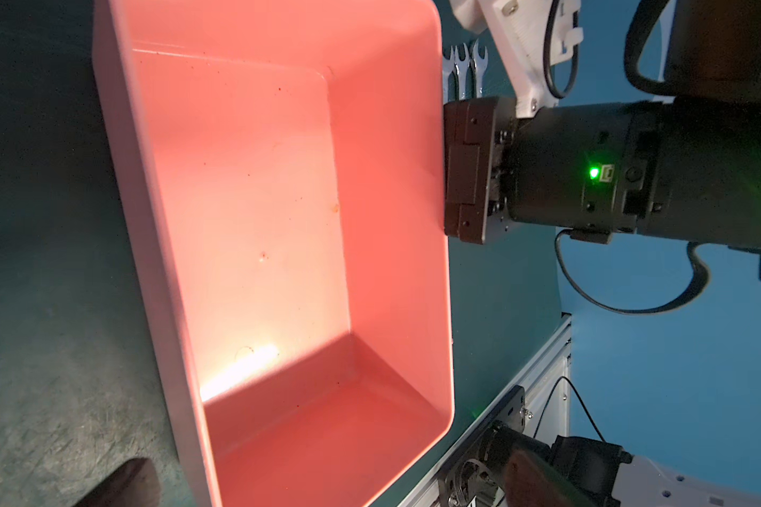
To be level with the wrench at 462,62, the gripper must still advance 0.308 m.
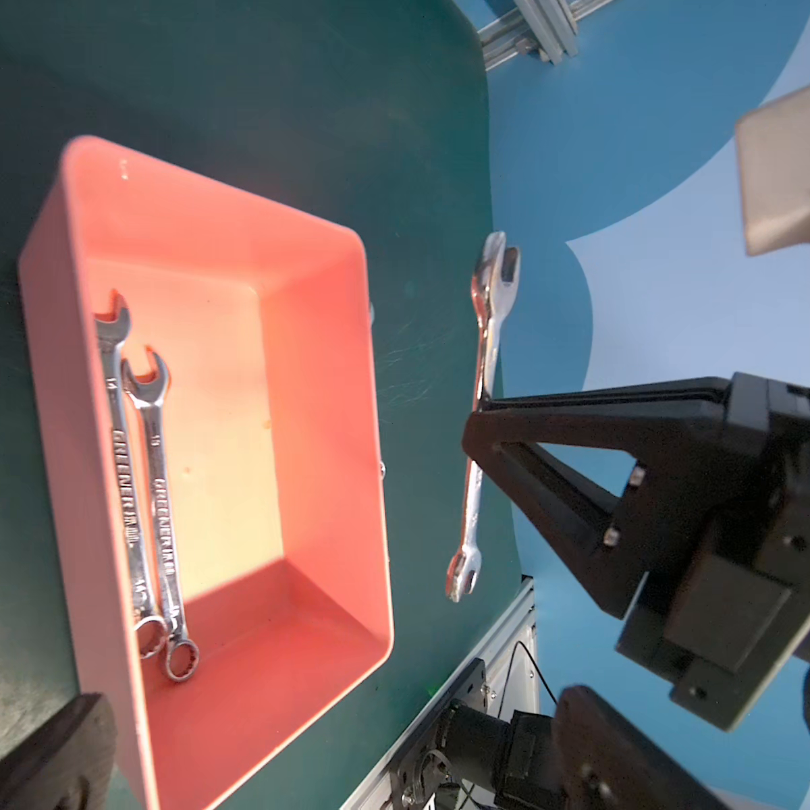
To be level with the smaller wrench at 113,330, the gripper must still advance 0.154 m.
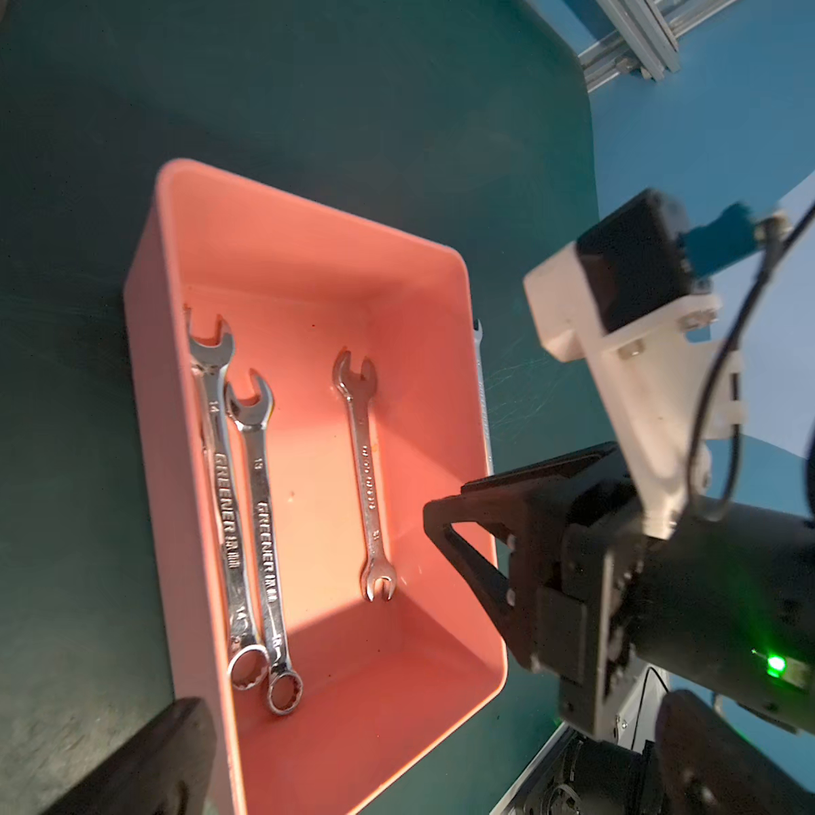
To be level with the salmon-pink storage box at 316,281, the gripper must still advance 0.193 m.
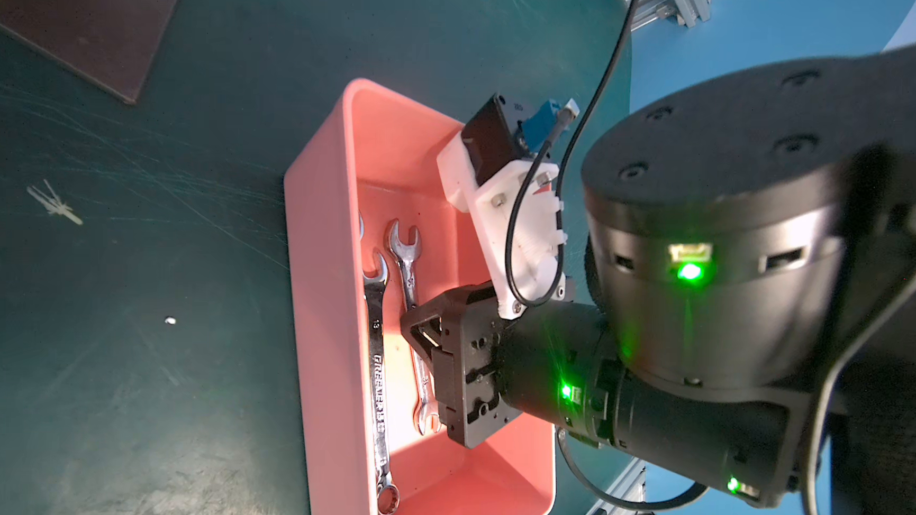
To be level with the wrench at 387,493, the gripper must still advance 0.103 m.
